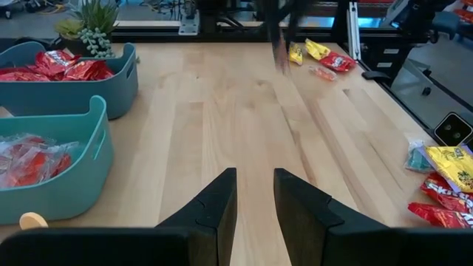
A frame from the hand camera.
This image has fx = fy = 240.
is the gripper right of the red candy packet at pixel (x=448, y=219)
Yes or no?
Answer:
no
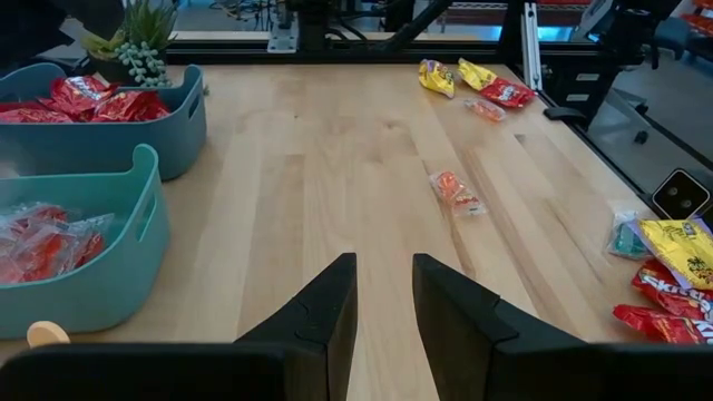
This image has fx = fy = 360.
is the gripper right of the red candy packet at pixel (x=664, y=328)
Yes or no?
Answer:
no
